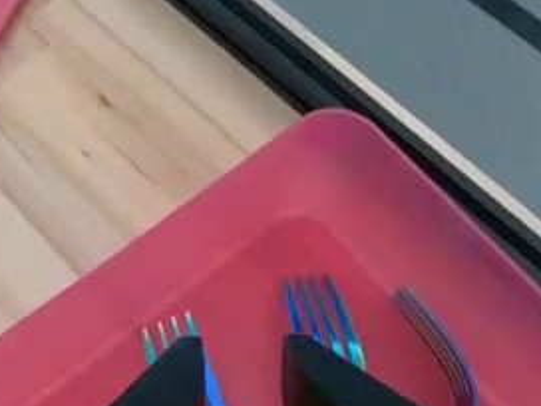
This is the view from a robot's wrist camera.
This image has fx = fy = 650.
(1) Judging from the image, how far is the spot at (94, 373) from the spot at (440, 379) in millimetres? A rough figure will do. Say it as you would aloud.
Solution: One hundred forty-three millimetres.
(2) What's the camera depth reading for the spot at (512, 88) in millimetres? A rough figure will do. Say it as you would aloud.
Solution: One thousand four hundred twenty-two millimetres.
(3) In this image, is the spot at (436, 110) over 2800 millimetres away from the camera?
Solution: No.
